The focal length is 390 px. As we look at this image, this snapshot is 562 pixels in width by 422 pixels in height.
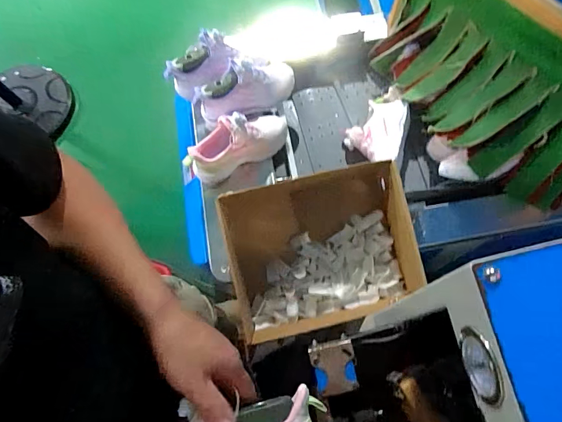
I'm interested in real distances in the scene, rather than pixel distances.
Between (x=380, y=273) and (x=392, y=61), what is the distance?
506 millimetres

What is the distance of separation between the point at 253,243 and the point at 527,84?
0.580 m

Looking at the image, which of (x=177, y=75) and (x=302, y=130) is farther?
(x=302, y=130)

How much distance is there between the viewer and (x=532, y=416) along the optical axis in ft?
0.780

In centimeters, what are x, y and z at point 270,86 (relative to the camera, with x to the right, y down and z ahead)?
(-2.2, -26.6, 84.0)

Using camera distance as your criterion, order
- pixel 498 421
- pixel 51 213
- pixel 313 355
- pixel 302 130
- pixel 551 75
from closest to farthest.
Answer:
pixel 498 421
pixel 51 213
pixel 313 355
pixel 551 75
pixel 302 130

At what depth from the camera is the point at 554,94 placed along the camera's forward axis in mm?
683

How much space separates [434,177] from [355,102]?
273 millimetres

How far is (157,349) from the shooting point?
1.260ft

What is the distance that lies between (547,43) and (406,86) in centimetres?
27.5

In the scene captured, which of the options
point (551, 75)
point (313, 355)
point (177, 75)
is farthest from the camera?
point (177, 75)

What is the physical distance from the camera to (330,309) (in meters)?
0.724

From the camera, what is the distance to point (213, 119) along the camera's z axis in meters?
0.844

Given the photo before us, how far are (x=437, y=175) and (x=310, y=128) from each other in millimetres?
323

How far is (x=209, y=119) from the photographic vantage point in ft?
2.776

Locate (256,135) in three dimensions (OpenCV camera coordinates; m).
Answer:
(-0.048, -0.150, 0.784)

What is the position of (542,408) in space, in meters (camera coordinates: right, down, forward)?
(0.163, 0.123, 0.237)

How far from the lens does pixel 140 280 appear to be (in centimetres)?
40.2

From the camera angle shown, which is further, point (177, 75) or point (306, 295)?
point (177, 75)

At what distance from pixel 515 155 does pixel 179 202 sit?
1715 millimetres

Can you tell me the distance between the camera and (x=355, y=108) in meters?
0.955

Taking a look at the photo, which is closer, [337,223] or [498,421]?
[498,421]

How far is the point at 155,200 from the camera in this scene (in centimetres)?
210.6
